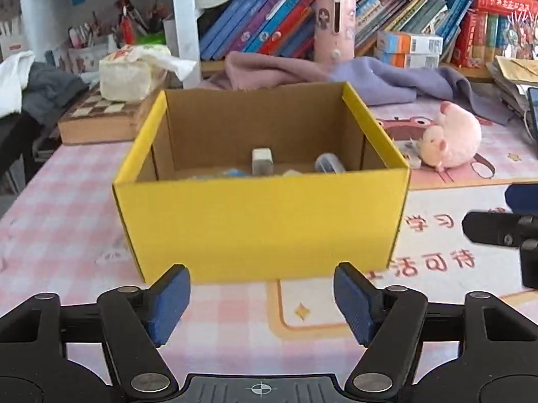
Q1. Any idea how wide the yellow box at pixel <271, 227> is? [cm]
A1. ~23.8 cm

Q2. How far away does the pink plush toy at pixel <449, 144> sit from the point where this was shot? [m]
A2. ~0.475 m

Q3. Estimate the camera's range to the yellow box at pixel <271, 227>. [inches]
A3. ~12.3 in

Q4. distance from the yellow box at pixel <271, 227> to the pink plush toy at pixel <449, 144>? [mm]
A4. ~310 mm

